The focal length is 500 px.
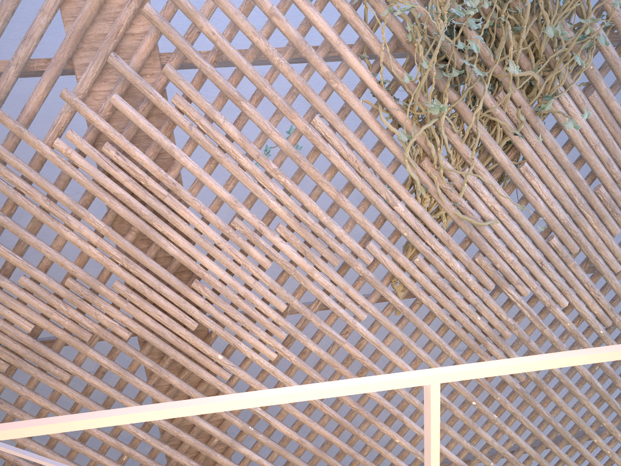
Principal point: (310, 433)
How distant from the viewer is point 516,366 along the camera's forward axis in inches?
15.6

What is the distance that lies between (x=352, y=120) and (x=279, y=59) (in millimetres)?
1568

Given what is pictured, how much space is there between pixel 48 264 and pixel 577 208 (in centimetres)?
188

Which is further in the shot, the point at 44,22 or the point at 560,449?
the point at 560,449

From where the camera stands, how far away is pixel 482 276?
1.86 m

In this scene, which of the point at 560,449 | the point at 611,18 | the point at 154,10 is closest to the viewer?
the point at 154,10

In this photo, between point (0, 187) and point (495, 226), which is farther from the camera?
point (495, 226)

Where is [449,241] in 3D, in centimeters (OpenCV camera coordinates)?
(50, -69, 179)

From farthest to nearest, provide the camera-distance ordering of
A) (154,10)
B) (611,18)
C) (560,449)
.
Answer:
(560,449) → (611,18) → (154,10)

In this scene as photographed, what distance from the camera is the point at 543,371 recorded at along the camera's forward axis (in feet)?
11.8

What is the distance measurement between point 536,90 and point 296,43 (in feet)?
2.66

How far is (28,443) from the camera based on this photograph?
1.72 metres

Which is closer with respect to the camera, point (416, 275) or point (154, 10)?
point (154, 10)

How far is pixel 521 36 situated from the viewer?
5.11ft

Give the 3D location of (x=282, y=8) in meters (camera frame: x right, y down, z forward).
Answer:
(-0.08, -1.26, 1.48)

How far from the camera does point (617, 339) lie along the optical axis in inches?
86.1

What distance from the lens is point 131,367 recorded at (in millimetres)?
1760

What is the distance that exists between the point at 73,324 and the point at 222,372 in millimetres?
499

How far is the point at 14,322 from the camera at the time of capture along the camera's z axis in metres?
1.57

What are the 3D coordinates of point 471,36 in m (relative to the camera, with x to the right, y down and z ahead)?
(0.50, -1.24, 1.56)

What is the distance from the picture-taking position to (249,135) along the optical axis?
9.23 feet

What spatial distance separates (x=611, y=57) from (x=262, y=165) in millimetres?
1244

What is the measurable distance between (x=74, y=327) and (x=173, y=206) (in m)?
0.50
